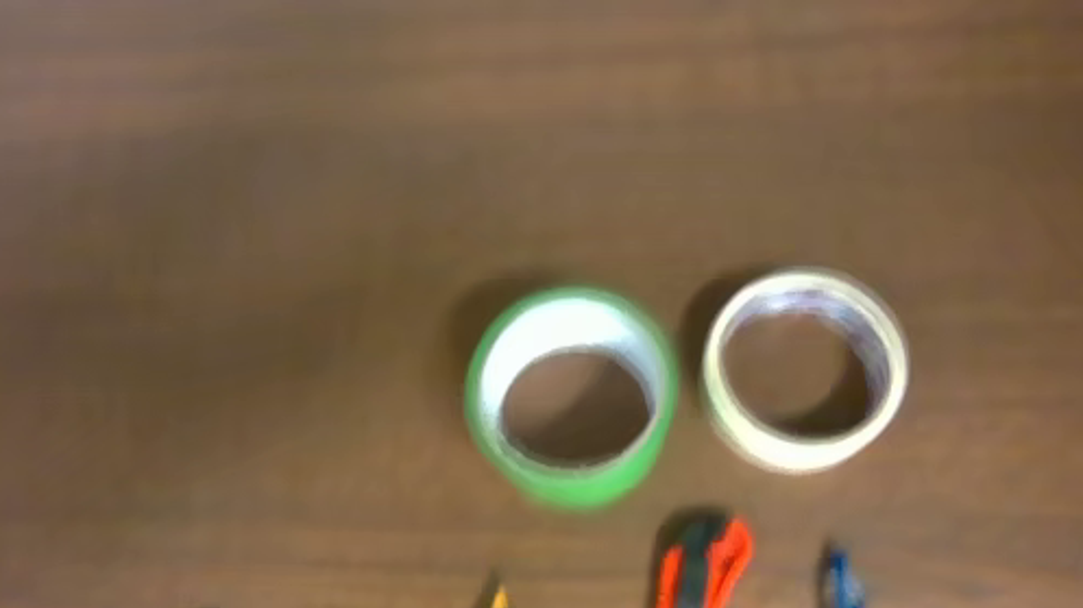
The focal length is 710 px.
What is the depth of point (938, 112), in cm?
40.0
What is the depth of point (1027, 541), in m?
0.32
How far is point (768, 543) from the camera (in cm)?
32.6
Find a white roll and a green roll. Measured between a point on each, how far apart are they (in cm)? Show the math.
White roll: at (811, 290), depth ≈ 34.6 cm
Green roll: at (565, 319), depth ≈ 33.0 cm
Gap in the image plane ≈ 12.1 cm
Depth gap = 34.6 - 33.0 = 1.6 cm
Distance = √(gap in the image plane² + depth gap²) = √(12.1² + 1.6²) = 12.2 cm
